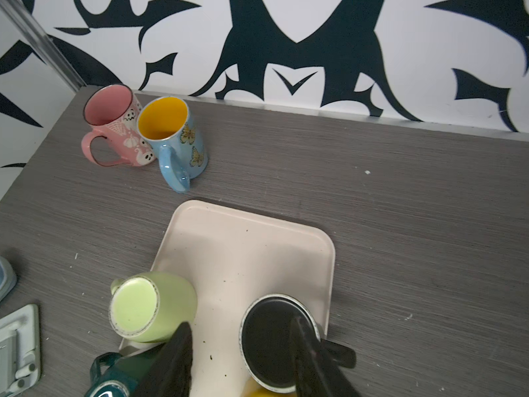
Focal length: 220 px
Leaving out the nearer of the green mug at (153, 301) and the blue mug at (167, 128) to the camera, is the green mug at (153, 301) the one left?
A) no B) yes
A
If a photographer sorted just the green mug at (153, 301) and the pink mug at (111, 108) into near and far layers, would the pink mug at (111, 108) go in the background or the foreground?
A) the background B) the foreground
A
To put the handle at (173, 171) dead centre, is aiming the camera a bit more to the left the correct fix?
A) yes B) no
A
